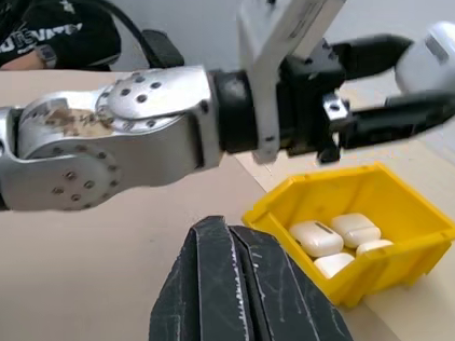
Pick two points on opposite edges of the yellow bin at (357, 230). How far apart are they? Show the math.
Physical span ≈ 15.0 cm
Edges: (297, 176), (414, 280)
Span in the image = √((414 - 297)² + (280 - 176)²) = 157 px
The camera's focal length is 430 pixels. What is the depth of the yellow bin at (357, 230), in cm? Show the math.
Depth = focal length · physical span / span in the image = 430 · 15.0 / 157 = 41.1 cm
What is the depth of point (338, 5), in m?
0.19
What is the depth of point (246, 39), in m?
0.23
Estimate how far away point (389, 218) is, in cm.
45.7
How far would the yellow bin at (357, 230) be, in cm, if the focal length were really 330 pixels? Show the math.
Depth = focal length · physical span / span in the image = 330 · 15.0 / 157 = 31.5 cm
